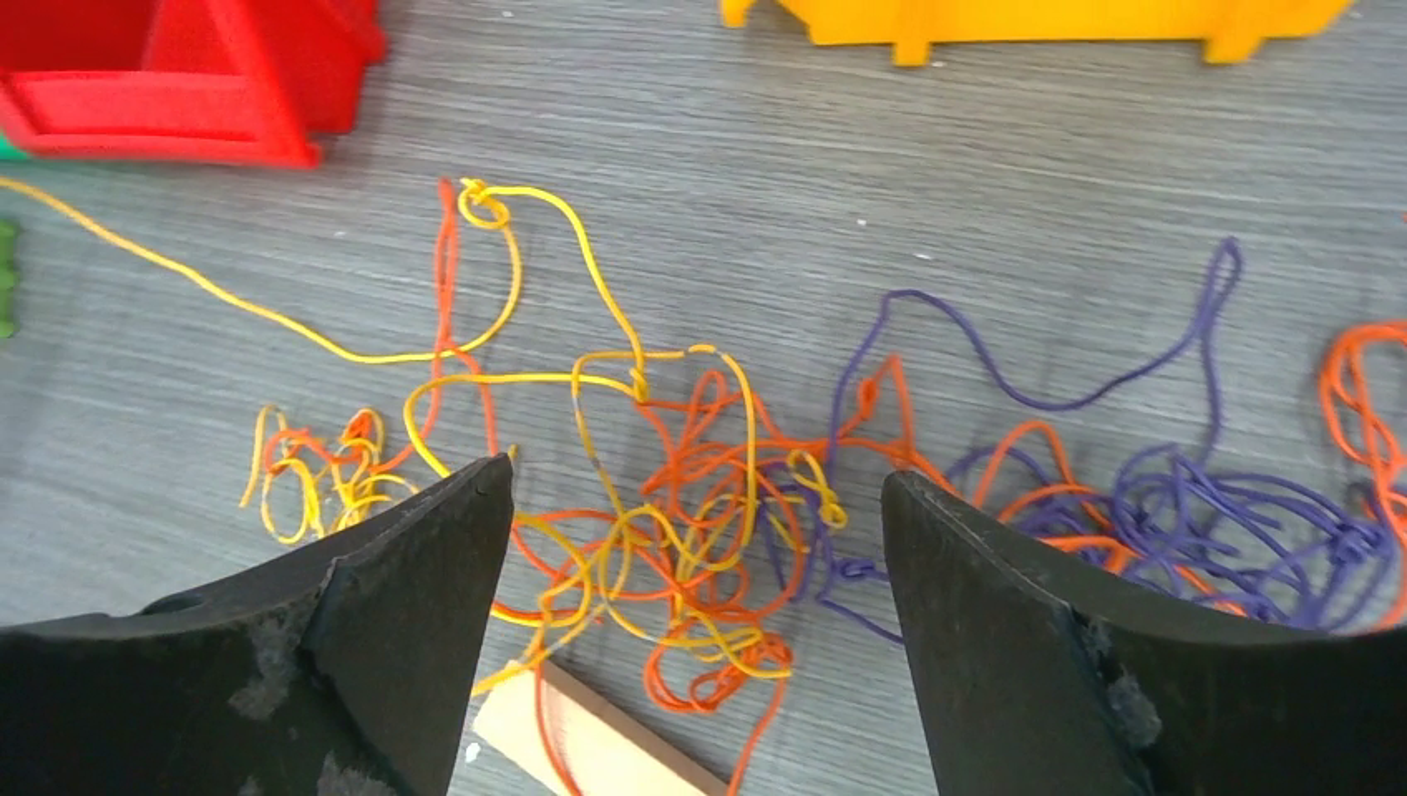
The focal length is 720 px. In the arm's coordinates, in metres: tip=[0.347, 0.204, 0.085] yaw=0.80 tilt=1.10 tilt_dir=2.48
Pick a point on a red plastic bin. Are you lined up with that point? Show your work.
Red plastic bin: pixel (138, 78)
Going straight down, the gripper lands at: (743, 503)
Error right in the picture ~ -0.190 m
Error up in the picture ~ 0.134 m
Picture right, in the arm's axes = (cos(yaw), sin(yaw)) = (cos(0.80), sin(0.80)) = (0.697, 0.717)
Picture up, in the arm's axes = (-sin(yaw), cos(yaw)) = (-0.717, 0.697)
Move = error right * picture right + error up * picture up = -0.190 * (0.697, 0.717) + 0.134 * (-0.717, 0.697) = (-0.229, -0.043) m
New position = tip + move = (0.347, 0.204) + (-0.229, -0.043) = (0.118, 0.161) m
Distance to move = sqrt((-0.229)**2 + (-0.043)**2) = 0.233 m
Lined up (within 0.02 m)? 0.233 >= 0.02, so no
